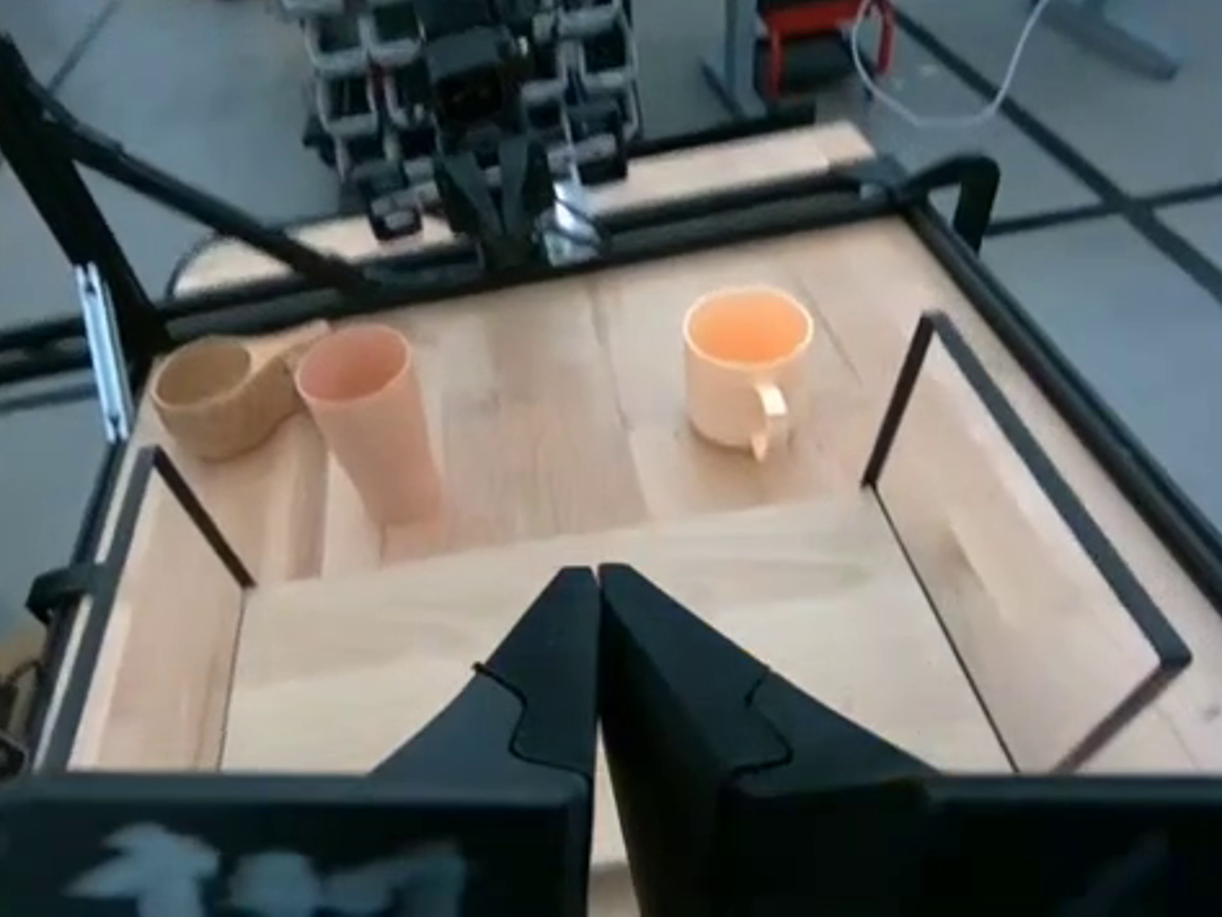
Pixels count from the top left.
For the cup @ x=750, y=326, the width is 7.4 centimeters.
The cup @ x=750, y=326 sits 59.0 centimeters from the camera.
